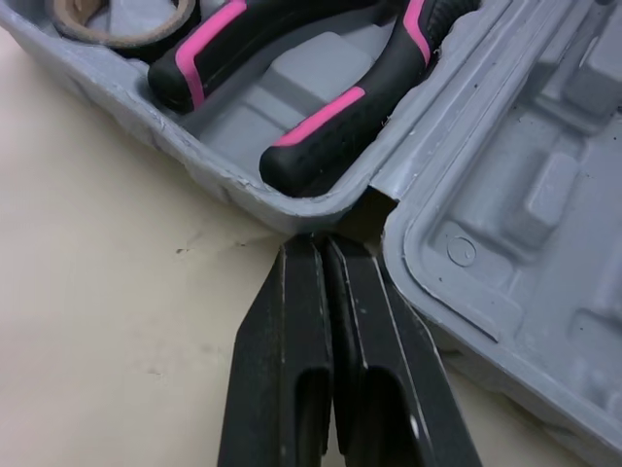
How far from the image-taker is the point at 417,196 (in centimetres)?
8.3

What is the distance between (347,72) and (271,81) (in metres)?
0.02

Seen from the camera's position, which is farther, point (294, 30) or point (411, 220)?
point (294, 30)

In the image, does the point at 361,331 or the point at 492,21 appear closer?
the point at 361,331

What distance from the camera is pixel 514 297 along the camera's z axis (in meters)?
0.10

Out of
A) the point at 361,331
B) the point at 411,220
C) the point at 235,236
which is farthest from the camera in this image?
the point at 235,236

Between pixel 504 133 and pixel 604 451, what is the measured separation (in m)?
0.09

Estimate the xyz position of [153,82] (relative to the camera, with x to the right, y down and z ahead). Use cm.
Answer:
(-3.9, -3.8, 9.5)

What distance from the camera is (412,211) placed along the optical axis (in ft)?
0.27

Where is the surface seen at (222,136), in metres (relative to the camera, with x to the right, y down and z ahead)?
(-0.026, -0.028, 0.112)

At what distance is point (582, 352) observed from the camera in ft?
0.31

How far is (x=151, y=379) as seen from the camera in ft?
0.32

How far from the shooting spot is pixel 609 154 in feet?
0.39

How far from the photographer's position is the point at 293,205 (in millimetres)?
83

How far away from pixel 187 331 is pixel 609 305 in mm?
112

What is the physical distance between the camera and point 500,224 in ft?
0.35

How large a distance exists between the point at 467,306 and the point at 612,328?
5.1 centimetres

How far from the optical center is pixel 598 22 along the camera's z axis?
0.425 ft

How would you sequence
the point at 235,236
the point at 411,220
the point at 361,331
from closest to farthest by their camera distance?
the point at 361,331, the point at 411,220, the point at 235,236

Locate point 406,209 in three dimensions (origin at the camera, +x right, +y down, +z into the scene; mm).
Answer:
(21, -5, 83)

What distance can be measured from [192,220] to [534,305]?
0.10 meters

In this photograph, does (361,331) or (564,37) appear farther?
(564,37)

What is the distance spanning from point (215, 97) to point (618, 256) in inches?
4.86
